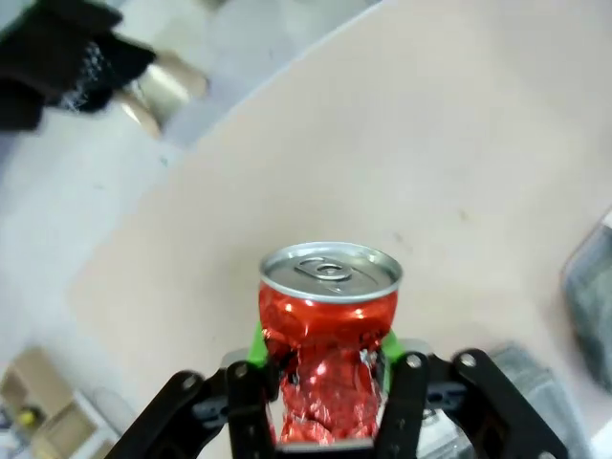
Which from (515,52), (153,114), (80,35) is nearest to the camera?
(515,52)

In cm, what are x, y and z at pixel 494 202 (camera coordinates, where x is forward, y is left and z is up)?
(26.4, -16.0, 2.8)

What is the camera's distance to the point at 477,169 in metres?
0.26

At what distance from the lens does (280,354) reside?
0.379 ft

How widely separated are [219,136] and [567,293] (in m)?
0.35

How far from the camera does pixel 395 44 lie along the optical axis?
24.9cm

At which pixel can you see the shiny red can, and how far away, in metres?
(331, 329), 0.110 metres

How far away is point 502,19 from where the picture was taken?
23.7 cm

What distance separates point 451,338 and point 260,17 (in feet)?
3.84

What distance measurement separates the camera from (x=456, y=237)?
27.1cm

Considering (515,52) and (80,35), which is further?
(80,35)

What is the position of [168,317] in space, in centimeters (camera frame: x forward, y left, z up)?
(29.6, 12.6, -7.6)

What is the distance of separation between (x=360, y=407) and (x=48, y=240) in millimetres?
1512

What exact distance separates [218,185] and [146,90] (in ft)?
3.38

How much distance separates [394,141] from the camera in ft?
0.86

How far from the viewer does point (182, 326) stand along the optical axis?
0.973 ft

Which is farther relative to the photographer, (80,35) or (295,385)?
(80,35)

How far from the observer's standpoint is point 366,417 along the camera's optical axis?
107 mm
